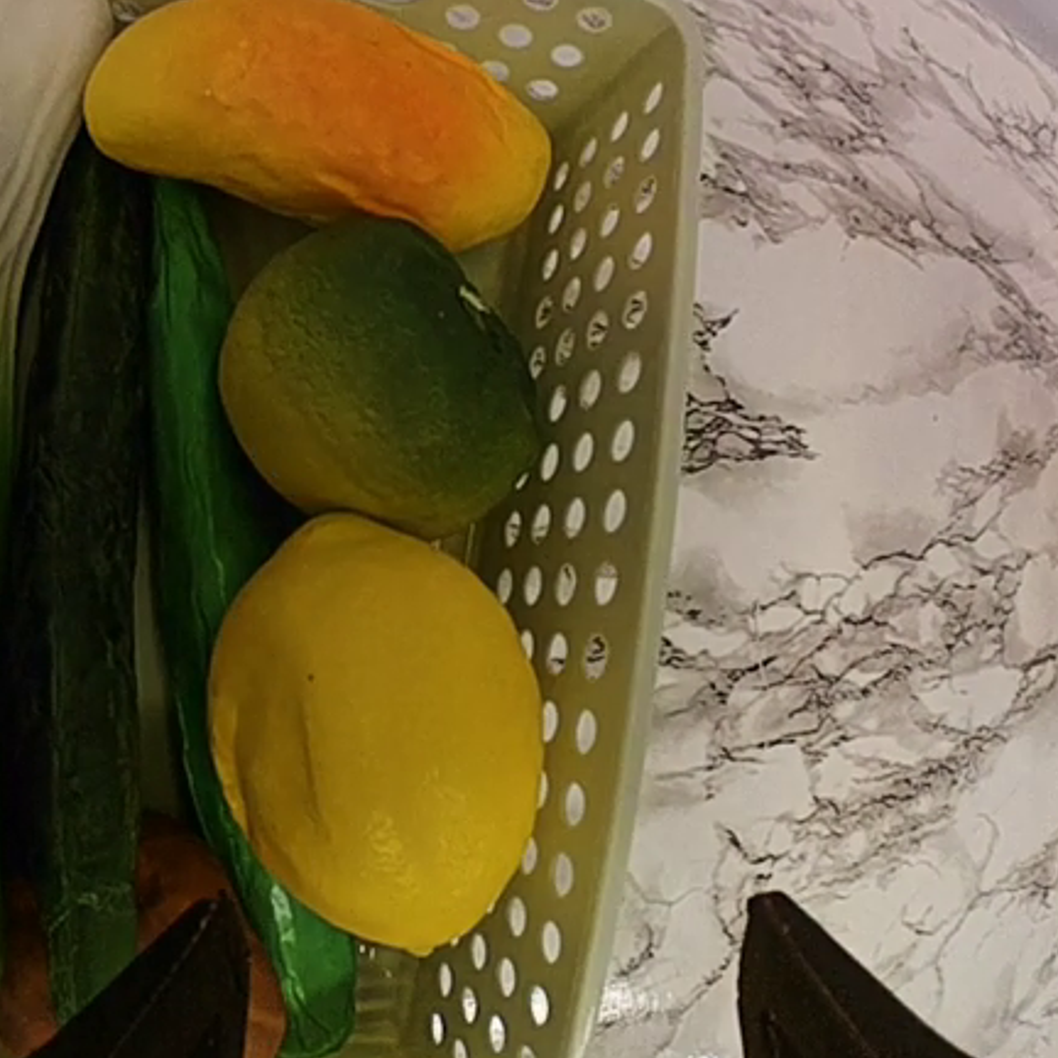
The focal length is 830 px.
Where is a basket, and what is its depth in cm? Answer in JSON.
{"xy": [591, 42], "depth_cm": 18.8}
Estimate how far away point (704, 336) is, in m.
0.267
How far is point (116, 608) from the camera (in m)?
0.149
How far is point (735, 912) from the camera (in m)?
0.249
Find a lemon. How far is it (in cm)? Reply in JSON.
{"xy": [373, 691], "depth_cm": 13.8}
